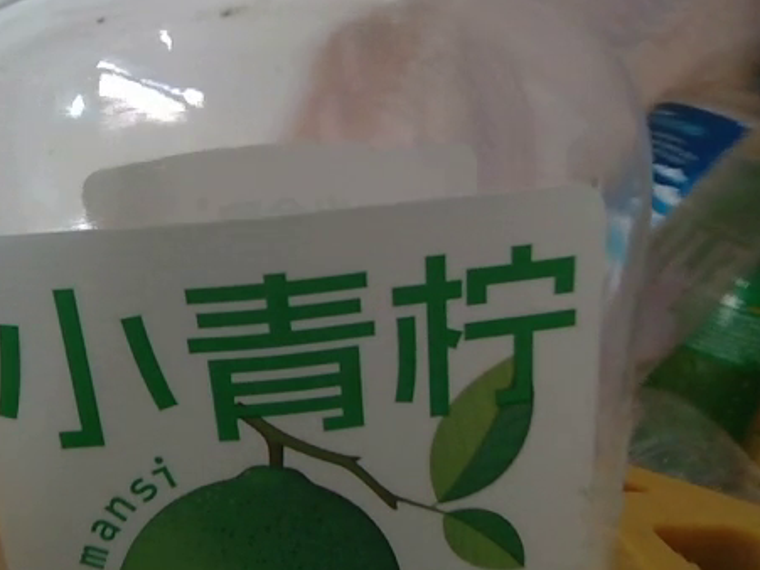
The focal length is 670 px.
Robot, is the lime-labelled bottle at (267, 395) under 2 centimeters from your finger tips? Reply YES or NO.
NO
